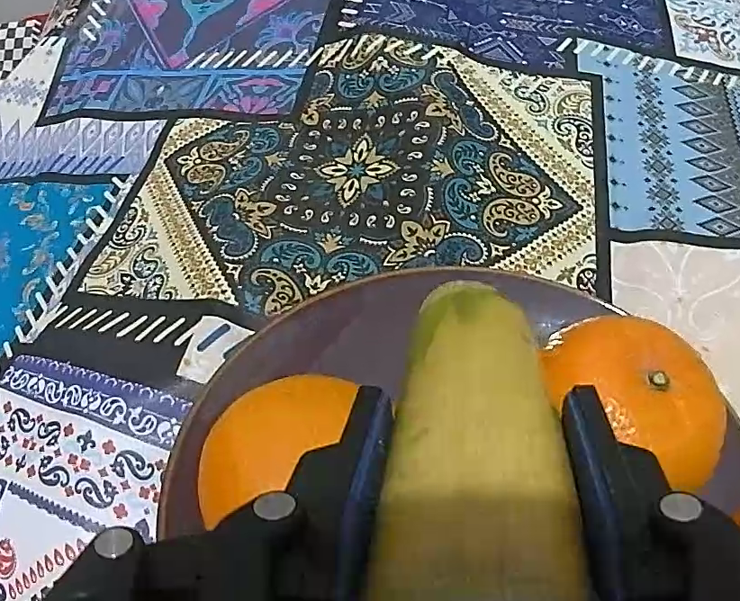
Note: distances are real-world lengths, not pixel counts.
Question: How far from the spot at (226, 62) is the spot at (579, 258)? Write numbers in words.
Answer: Twenty-three centimetres.

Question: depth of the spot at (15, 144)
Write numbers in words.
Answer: Thirty-two centimetres.

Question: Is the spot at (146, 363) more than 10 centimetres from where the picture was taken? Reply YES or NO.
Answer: YES.

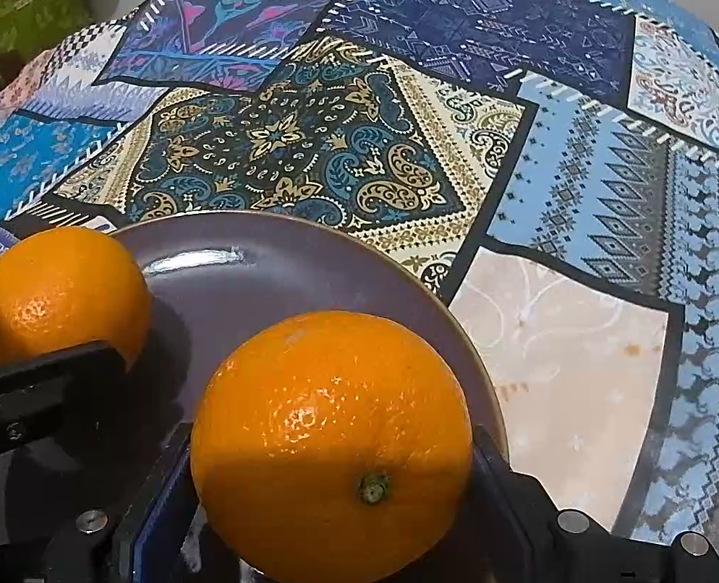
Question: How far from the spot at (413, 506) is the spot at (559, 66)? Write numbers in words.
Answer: Twenty-eight centimetres.

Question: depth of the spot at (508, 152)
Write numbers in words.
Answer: Twenty-one centimetres.

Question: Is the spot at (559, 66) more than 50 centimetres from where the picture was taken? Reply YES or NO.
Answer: NO.

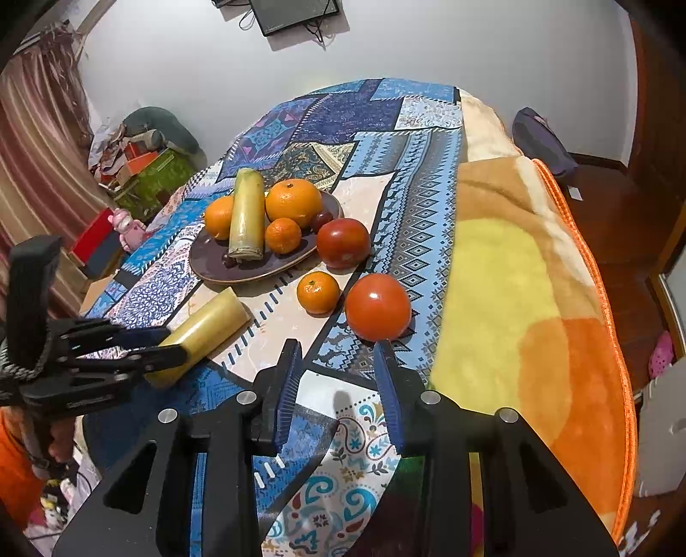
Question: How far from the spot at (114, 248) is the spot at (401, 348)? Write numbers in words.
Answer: One hundred twenty-two centimetres.

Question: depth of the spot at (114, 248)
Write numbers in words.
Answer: Eighty-four centimetres.

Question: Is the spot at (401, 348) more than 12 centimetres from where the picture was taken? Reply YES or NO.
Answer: YES.

